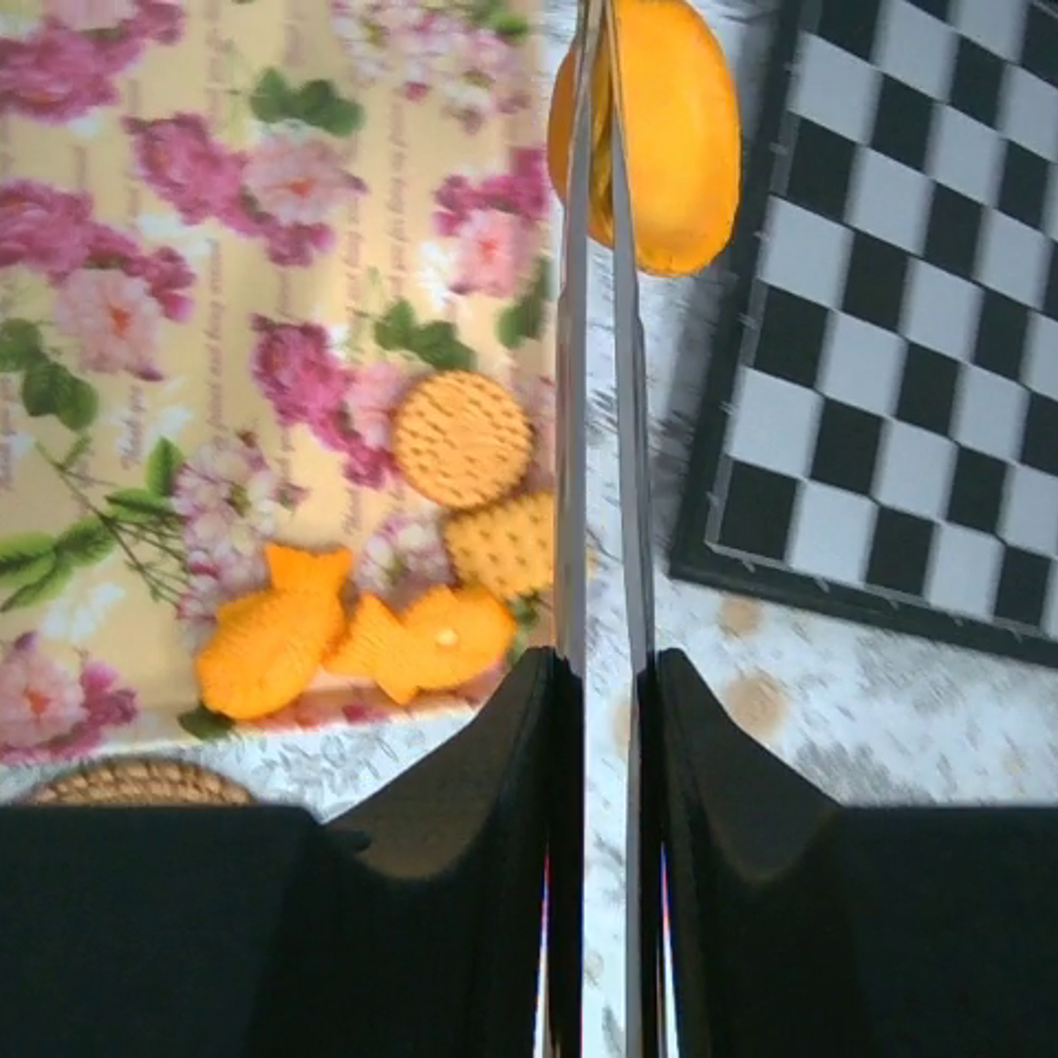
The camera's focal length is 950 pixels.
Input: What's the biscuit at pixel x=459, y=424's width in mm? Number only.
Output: 46
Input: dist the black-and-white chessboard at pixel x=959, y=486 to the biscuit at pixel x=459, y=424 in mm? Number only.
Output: 218
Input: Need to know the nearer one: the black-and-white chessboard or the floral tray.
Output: floral tray
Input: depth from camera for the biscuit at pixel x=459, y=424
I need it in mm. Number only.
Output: 325
